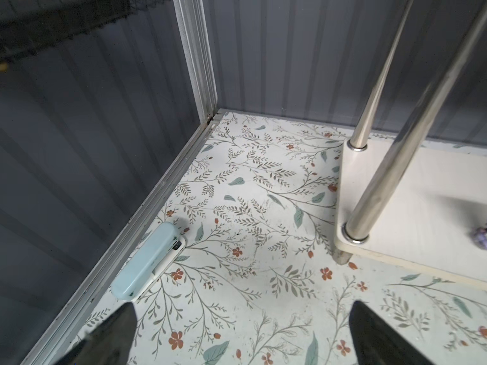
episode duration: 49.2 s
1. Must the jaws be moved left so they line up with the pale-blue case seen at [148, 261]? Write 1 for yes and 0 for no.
1
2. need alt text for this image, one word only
Floral
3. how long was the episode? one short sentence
The episode lasted 49.2 s.
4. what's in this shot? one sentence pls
A wrist or gripper camera view of a floral-patterned surface with a light blue and white object near the left wall, a pale shelf on metal posts at right, and dark grey panels behind.
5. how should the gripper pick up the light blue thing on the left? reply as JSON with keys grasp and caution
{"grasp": "close the jaws across its narrow width, near the middle", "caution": "leave clearance from the wall and frame rail beside it"}
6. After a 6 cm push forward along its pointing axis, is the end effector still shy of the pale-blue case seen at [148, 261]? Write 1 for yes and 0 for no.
1
